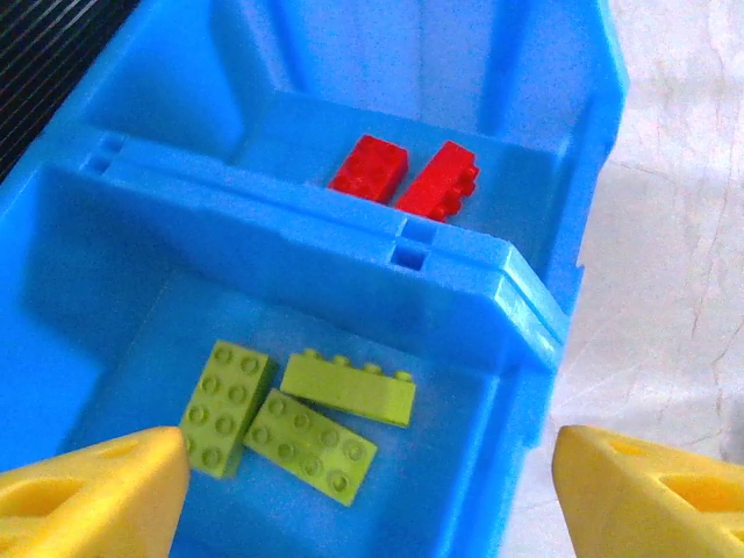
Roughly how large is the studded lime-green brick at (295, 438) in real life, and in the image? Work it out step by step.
Actual size ≈ 6.4 cm
Endpoints: (255, 416), (364, 477)
Size in pixels = √((364 - 255)² + (477 - 416)²) = 125 px
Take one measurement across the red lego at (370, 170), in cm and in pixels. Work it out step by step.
Actual size ≈ 3.5 cm
Endpoints: (347, 158), (398, 184)
Size in pixels = √((398 - 347)² + (184 - 158)²) = 57 px
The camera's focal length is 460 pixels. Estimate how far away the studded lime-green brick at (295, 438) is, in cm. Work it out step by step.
Distance from the camera = focal length × actual size / size in pixels = 460 × 6.4 / 125 = 23.6 cm
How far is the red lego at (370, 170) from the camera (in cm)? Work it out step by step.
Distance from the camera = focal length × actual size / size in pixels = 460 × 3.5 / 57 = 28.2 cm
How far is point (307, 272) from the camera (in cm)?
19.4
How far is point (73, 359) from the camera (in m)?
0.229
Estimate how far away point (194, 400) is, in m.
0.236
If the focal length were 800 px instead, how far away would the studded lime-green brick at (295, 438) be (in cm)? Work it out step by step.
Distance from the camera = focal length × actual size / size in pixels = 800 × 6.4 / 125 = 41.0 cm
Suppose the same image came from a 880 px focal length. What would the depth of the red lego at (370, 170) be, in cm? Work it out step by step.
Distance from the camera = focal length × actual size / size in pixels = 880 × 3.5 / 57 = 54.0 cm
